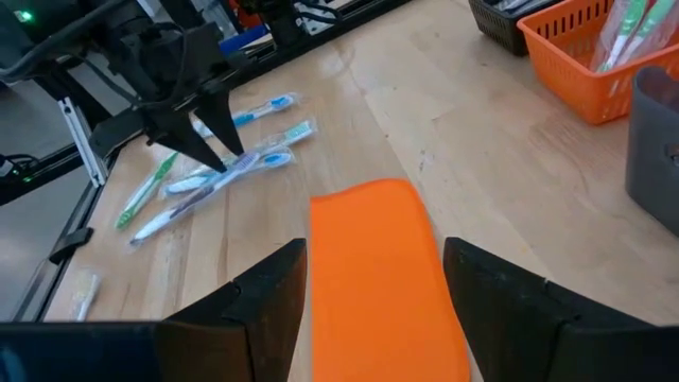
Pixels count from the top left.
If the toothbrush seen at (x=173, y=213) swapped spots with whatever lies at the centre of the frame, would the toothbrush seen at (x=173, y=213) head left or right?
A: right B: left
A
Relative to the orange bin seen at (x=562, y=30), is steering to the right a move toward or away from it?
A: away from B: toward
B
